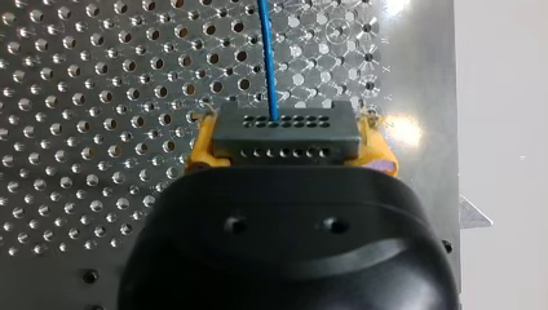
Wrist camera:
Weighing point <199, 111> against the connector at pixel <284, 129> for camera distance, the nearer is the connector at pixel <284, 129>.
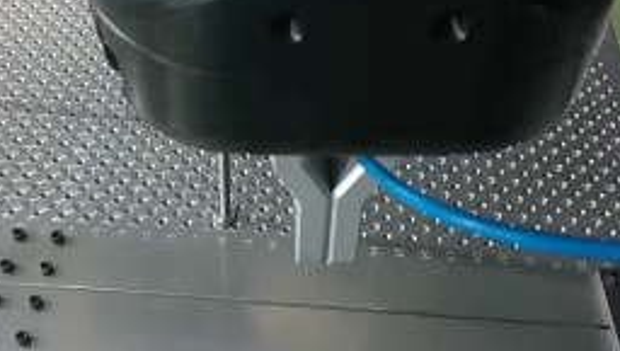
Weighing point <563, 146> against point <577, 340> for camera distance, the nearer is point <577, 340>.
